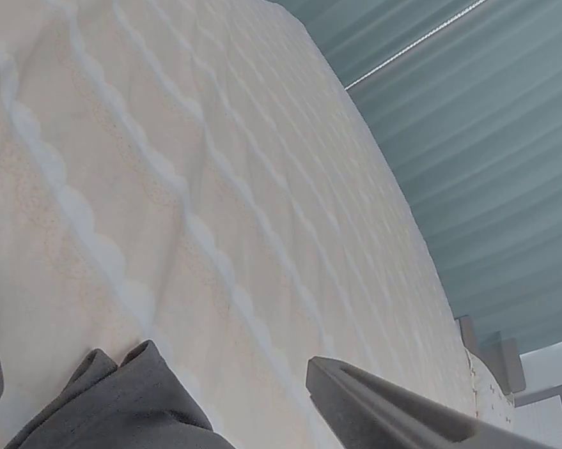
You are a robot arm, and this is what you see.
What's the depth to point (358, 290) in cm? Leave out the unit. -> 45.1
Could you estimate how far point (19, 6) is from the camera in cm? Leave out the unit. -> 14.6
Which one is deeper in the image, point (380, 179) or point (20, 338)? -> point (380, 179)
What is the true 3D distance from point (400, 359) to point (380, 179) in cm? Leave out the unit. -> 54.8
